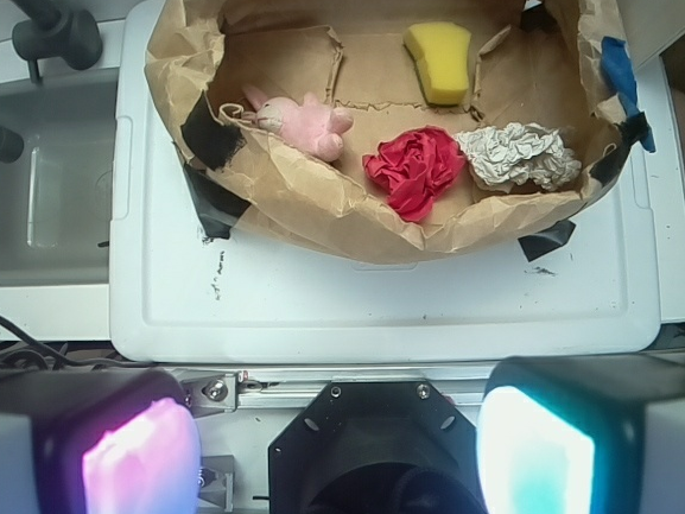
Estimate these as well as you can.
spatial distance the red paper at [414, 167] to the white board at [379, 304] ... 0.099 m
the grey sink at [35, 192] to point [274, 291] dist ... 0.227 m
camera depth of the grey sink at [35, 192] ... 0.307 m
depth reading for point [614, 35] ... 0.194 m
